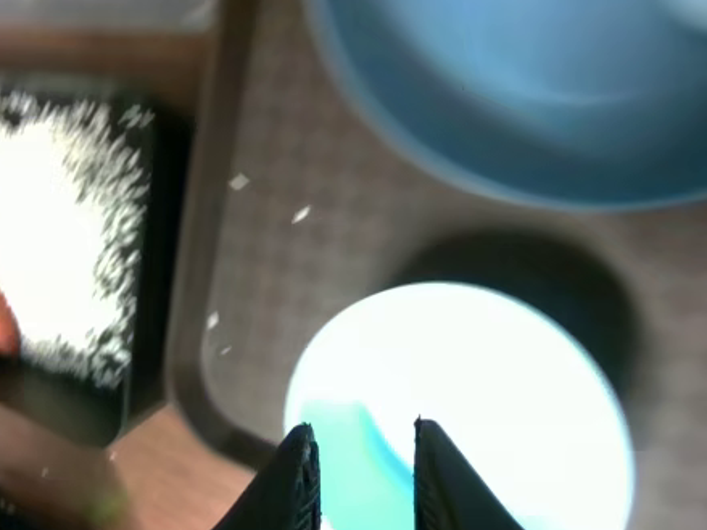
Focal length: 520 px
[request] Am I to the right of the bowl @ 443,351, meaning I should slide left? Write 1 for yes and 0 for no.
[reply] 0
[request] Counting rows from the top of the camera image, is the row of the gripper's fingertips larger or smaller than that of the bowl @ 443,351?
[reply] The row number is larger for the gripper's fingertips.
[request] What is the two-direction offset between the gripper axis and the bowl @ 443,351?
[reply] Go 3.8 cm to the right and 5.2 cm down.
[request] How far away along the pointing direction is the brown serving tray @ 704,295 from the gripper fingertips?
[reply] It's 9.6 cm.
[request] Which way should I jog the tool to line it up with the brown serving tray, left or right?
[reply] Right, that's it.
